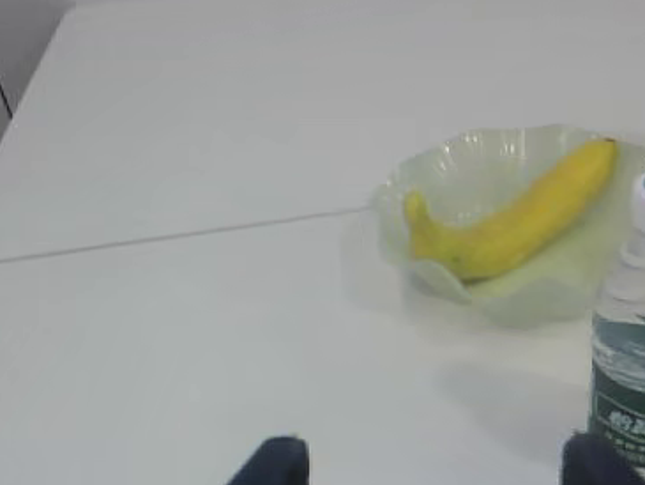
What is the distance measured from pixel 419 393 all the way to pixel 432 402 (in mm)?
11

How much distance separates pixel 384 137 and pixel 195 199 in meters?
0.181

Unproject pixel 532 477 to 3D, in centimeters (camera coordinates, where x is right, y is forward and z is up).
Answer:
(11.2, 45.4, -12.6)

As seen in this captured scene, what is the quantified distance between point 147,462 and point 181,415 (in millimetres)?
38

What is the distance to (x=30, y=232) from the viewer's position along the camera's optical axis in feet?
2.425

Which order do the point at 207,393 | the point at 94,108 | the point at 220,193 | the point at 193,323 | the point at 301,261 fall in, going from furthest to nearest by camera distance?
1. the point at 94,108
2. the point at 220,193
3. the point at 301,261
4. the point at 193,323
5. the point at 207,393

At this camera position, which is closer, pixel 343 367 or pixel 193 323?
pixel 343 367

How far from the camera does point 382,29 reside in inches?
39.94

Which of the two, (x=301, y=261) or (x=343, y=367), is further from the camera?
(x=301, y=261)

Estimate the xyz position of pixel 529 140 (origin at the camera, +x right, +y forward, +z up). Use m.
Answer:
(0.159, 0.659, 0.079)

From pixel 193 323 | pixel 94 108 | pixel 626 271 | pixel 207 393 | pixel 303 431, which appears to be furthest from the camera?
pixel 94 108

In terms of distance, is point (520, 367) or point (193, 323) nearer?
point (520, 367)

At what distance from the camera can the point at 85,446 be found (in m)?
0.526

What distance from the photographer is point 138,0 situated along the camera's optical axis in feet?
3.912

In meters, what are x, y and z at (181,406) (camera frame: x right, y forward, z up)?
(-0.086, 0.543, -0.100)

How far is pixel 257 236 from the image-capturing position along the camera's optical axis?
691mm

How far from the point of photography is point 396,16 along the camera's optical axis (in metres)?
1.040

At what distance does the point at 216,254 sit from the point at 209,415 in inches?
6.89

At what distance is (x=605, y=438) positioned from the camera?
0.425 metres

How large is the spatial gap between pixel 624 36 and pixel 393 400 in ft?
1.901

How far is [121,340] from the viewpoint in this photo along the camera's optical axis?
0.607m

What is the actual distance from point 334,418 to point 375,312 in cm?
10.1

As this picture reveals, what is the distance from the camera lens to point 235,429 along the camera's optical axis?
51.9cm
